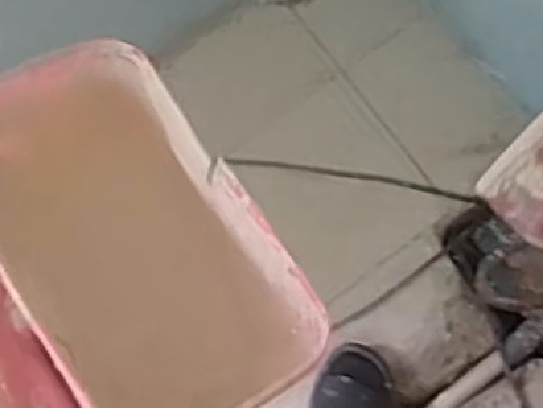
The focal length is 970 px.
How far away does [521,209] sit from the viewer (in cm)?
43.2

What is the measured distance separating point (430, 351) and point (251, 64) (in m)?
0.547

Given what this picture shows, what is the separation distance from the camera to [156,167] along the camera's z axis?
1.598 feet

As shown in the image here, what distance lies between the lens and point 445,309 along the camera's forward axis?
4.944 feet

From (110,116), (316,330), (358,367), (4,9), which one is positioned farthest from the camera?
(358,367)

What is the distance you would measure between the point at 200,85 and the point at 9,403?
45.77 inches

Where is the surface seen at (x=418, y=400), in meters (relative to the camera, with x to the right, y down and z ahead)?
(0.226, 0.304, 1.484)

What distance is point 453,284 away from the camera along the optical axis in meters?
1.518

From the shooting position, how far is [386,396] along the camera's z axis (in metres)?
1.461

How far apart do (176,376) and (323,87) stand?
114.7cm

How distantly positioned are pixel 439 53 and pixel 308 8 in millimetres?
240

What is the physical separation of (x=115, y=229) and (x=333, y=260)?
3.490 ft

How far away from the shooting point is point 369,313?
4.960ft

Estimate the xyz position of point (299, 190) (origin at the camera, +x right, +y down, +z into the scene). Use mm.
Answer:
(45, -21, 1547)

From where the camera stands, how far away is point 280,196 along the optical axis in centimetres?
154.4

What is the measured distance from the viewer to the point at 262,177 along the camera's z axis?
1.546 m

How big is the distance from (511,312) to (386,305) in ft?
0.637

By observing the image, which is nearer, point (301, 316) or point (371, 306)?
point (301, 316)

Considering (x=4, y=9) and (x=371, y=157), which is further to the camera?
(x=371, y=157)

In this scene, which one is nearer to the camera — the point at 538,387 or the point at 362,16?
the point at 538,387

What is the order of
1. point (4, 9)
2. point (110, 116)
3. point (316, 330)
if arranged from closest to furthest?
point (316, 330)
point (110, 116)
point (4, 9)

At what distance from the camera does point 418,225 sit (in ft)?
5.027

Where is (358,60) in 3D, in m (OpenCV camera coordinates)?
(0.147, -0.242, 1.626)
